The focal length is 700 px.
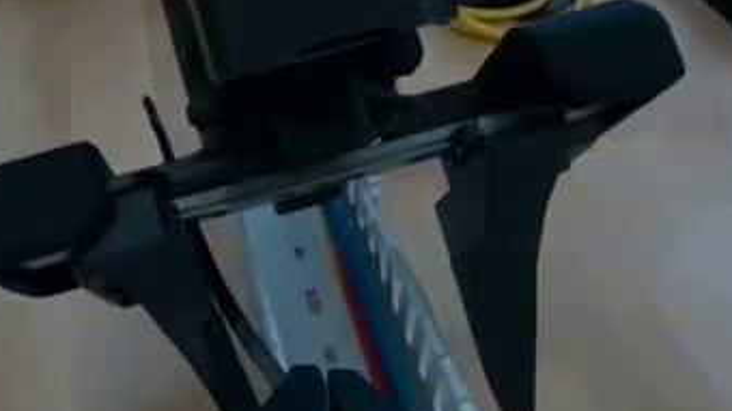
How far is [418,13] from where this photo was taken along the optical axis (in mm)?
137

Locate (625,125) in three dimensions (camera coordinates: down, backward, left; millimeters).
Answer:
(-36, -357, -119)

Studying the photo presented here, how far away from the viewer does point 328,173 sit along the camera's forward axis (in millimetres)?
191

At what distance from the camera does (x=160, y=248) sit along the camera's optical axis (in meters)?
0.168

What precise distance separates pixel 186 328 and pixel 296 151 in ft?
0.178

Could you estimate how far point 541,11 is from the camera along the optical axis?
413 mm

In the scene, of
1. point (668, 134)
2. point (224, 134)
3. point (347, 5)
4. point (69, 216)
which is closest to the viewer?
point (347, 5)

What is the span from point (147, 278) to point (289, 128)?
0.177 ft

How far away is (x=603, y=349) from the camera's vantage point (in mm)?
264

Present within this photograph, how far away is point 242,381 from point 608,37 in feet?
0.428

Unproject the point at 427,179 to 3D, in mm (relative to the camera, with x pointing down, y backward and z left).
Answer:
(-11, -327, -26)

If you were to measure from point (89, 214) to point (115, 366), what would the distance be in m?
0.105

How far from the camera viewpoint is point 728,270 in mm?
294

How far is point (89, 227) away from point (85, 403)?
0.338 feet

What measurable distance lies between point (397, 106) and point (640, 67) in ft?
0.202

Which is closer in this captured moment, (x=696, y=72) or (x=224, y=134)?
(x=224, y=134)

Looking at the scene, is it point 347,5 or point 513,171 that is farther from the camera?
point 513,171

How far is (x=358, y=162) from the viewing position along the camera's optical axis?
19.4 centimetres

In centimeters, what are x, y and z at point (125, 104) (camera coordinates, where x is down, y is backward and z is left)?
(-5.4, -36.2, 12.7)

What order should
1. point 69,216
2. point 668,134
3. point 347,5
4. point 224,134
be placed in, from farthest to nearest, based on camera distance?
point 668,134, point 224,134, point 69,216, point 347,5

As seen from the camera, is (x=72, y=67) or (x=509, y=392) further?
(x=72, y=67)

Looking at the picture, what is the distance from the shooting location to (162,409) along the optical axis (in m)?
0.237

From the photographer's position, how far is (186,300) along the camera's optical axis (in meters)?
0.172
